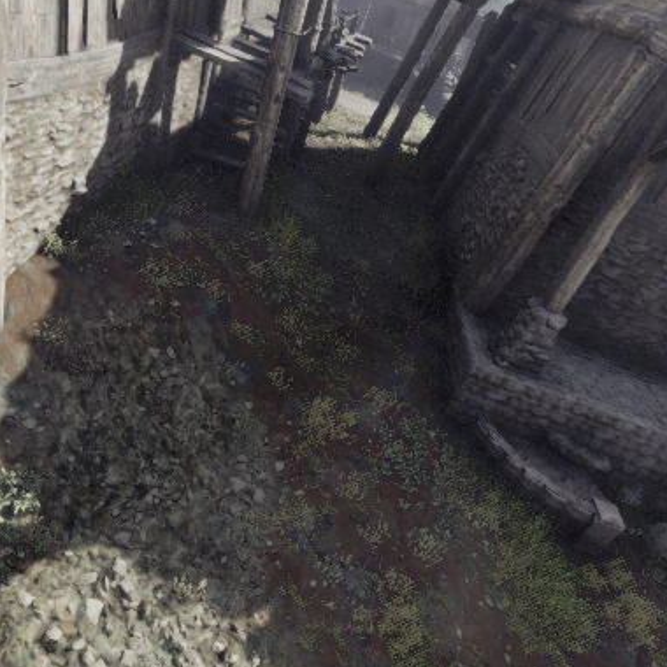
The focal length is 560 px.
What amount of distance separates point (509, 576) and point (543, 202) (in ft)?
20.7

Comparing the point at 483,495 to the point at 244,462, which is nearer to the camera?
the point at 244,462

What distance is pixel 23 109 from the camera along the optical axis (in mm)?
6136

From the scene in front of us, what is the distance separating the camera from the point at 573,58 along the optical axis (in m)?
11.8

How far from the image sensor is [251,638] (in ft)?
21.9

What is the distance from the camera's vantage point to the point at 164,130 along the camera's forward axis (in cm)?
1077

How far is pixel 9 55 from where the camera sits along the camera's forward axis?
5633 mm

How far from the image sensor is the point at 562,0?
1312 cm

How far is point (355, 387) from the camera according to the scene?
10153 millimetres

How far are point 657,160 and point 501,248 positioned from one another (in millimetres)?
3119

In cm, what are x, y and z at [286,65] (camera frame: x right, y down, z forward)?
(-83, -458, 942)

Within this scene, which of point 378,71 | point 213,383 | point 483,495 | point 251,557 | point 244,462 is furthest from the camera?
point 378,71

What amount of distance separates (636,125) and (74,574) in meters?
10.9

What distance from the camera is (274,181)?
38.1ft

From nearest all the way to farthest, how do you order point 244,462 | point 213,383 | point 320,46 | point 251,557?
point 251,557 < point 244,462 < point 213,383 < point 320,46

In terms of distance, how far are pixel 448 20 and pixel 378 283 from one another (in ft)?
73.5

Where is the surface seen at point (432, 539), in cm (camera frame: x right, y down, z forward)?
(139, 298, 844)

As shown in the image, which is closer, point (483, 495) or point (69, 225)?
point (69, 225)

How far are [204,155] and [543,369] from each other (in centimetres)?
830

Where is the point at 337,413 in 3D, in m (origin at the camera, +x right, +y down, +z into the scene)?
(0.03, 1.34, 9.58)

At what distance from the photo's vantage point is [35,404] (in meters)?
6.80

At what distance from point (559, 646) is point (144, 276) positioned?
25.9 feet

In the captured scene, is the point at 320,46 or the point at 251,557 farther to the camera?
the point at 320,46
